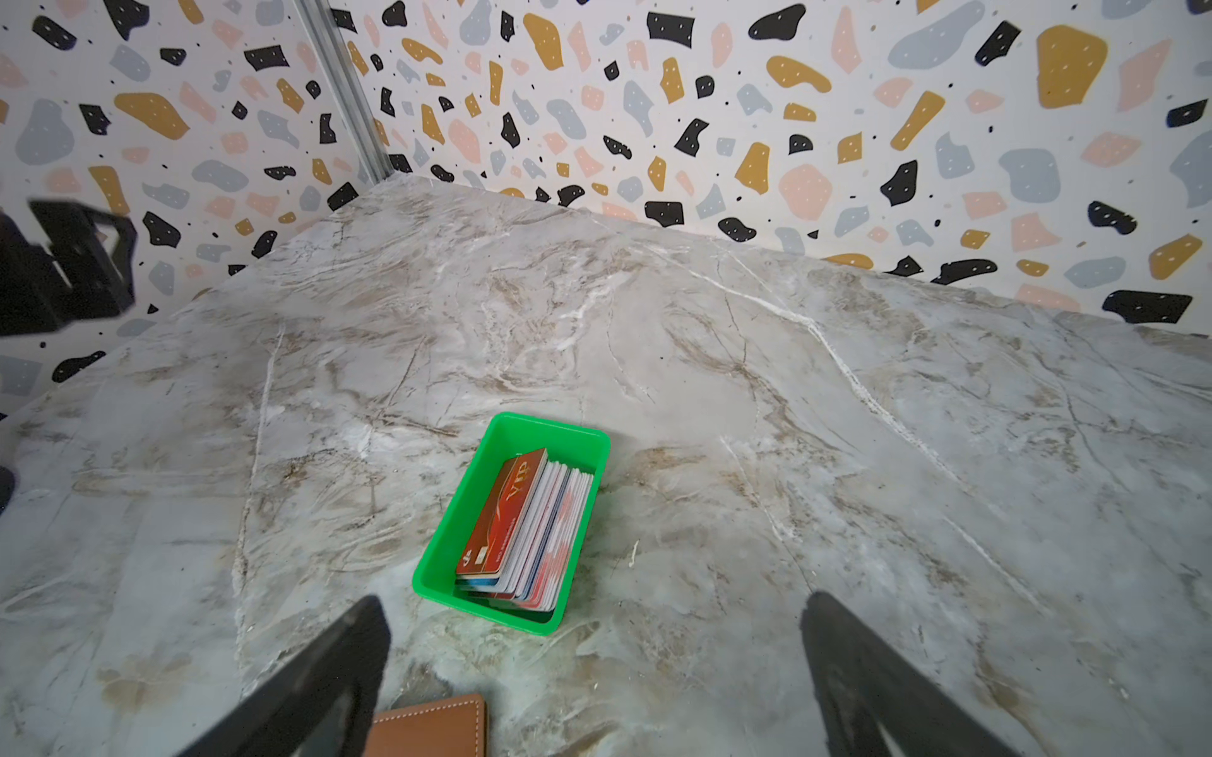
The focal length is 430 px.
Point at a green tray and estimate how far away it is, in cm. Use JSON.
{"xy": [515, 434], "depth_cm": 33.6}
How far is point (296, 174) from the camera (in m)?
0.661
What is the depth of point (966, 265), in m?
0.466
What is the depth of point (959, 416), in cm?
35.4
